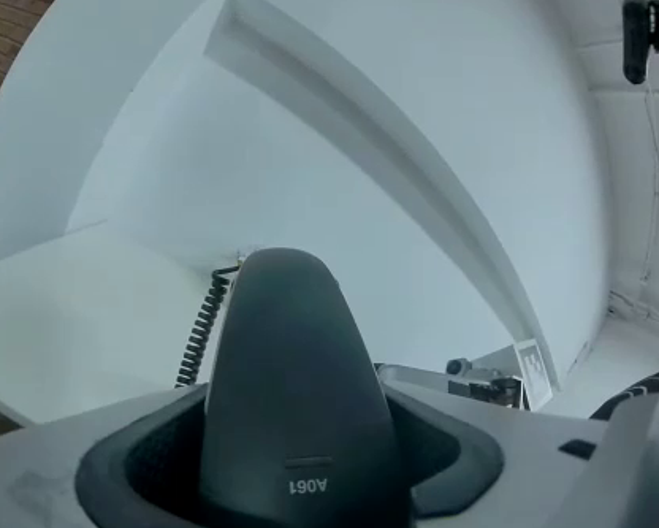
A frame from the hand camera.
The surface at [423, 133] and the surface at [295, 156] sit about 381 millimetres from each other.
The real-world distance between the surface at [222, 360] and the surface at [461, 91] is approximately 947 millimetres.
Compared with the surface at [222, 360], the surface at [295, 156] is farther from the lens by 593 millimetres.
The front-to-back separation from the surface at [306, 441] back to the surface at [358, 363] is 29 millimetres.
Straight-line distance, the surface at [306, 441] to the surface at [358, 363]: 39 millimetres.
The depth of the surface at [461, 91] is 647 millimetres.
